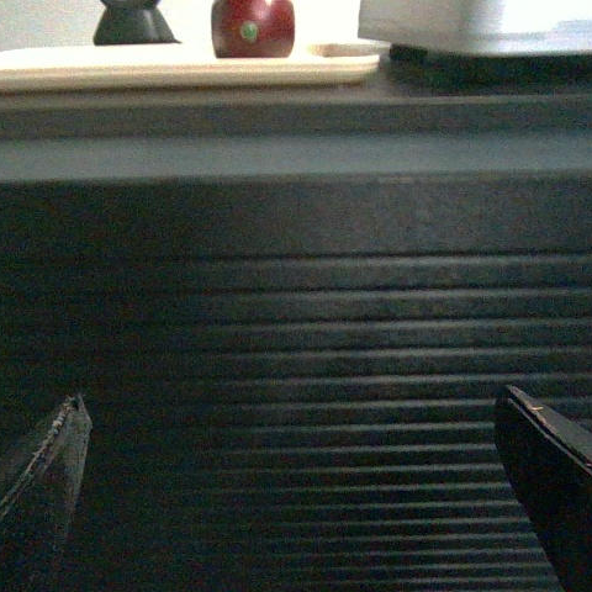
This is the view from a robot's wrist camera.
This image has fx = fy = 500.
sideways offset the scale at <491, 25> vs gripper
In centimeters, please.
right 12.4 cm
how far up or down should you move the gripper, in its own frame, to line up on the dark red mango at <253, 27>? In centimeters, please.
up 6.2 cm
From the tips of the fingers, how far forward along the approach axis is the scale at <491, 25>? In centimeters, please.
around 22.4 cm
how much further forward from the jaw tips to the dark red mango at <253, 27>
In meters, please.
around 0.369 m
